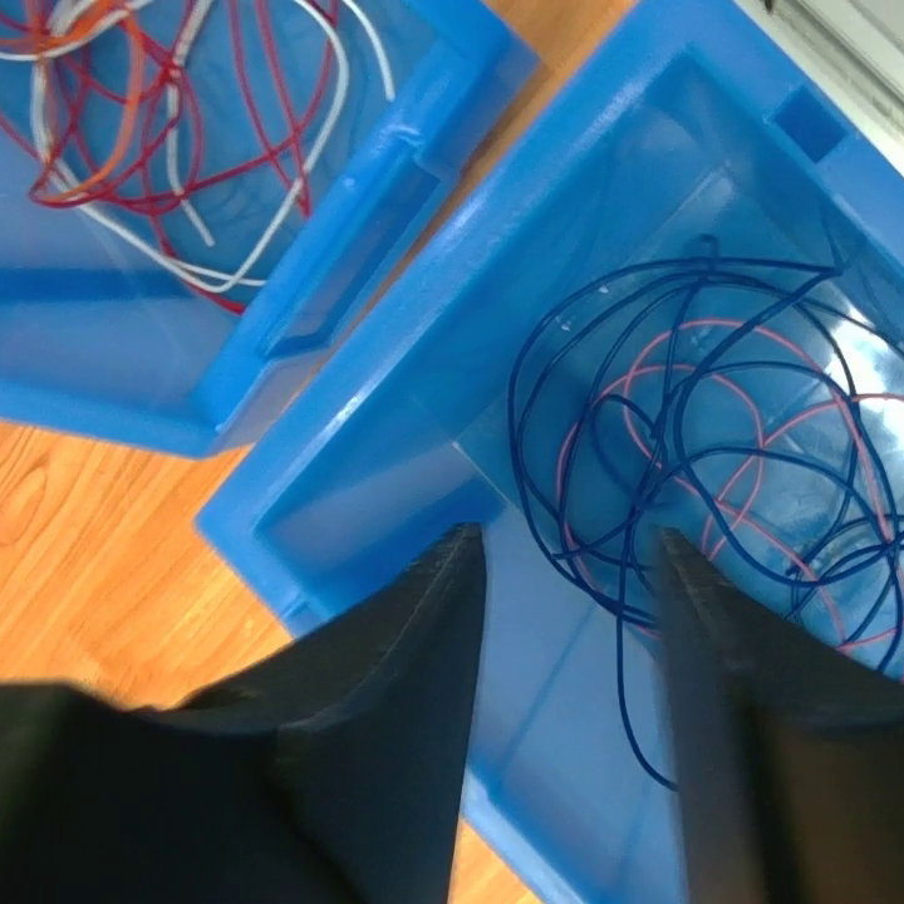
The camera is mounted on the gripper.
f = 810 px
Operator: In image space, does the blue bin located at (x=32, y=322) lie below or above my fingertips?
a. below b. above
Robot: b.
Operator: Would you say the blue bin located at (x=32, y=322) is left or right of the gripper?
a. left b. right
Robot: a.
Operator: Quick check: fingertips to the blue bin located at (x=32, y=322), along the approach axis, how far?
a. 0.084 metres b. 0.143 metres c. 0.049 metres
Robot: a.
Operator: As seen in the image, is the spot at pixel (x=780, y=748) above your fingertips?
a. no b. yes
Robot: a.
